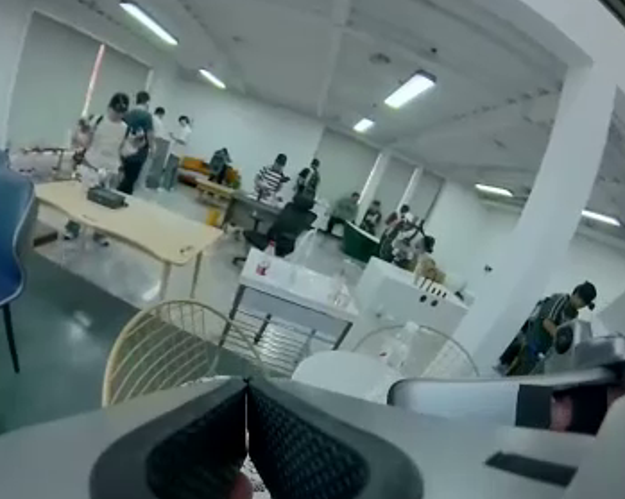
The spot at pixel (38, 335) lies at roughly 0.873 m from the camera.
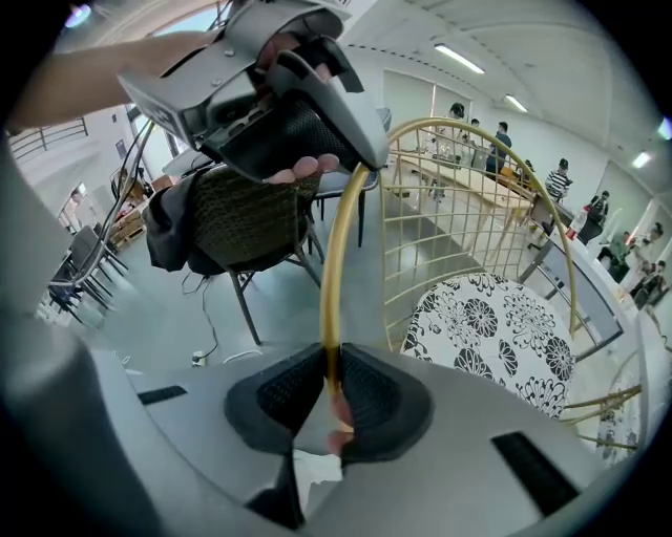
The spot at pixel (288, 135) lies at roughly 0.092 m from the camera.
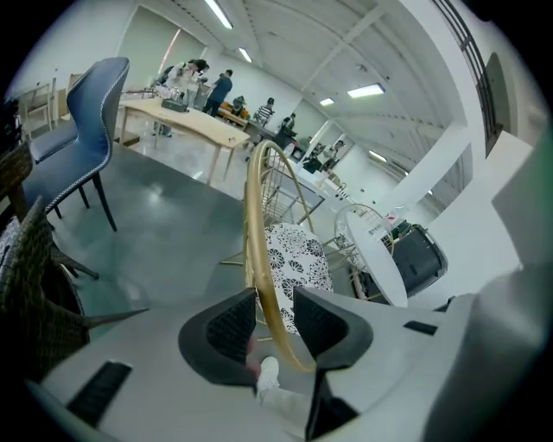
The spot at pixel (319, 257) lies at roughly 0.495 m from the camera.
